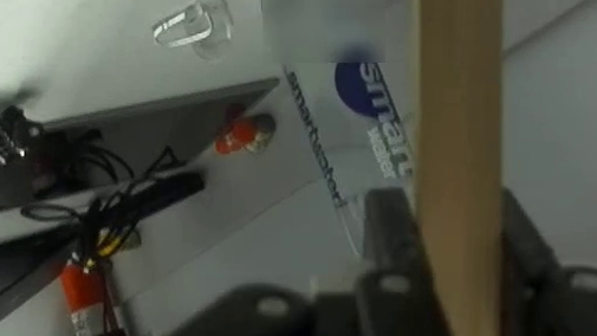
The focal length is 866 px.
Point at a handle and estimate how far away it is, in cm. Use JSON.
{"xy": [456, 1], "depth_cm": 13.4}
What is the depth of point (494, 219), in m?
0.145
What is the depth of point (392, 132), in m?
0.715
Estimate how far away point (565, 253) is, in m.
0.743
